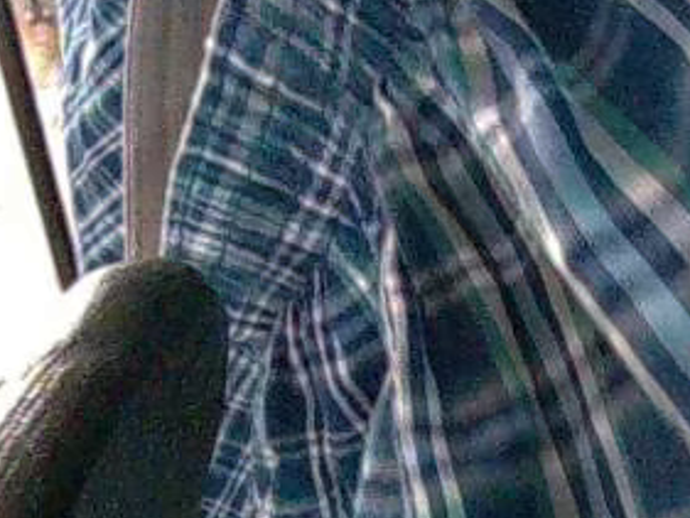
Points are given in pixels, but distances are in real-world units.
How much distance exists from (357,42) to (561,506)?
66 mm

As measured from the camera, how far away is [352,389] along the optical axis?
145mm

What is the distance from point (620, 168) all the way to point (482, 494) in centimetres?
4.1

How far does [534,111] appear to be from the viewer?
91mm

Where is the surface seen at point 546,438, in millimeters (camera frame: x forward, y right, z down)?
(101, 21, 19)

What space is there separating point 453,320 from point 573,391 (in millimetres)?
18

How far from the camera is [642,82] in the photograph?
83 mm

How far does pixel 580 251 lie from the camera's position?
0.266ft

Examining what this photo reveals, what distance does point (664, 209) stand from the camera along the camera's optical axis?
0.256 feet

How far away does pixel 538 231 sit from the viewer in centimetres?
8.8

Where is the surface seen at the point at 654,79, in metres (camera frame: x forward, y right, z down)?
(0.082, 0.026, -0.015)

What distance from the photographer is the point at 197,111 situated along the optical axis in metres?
0.147

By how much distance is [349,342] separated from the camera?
5.68 inches

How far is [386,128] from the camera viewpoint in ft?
0.391

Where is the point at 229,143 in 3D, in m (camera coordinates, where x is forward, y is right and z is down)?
(0.147, -0.016, -0.017)

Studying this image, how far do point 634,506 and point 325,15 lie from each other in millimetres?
76
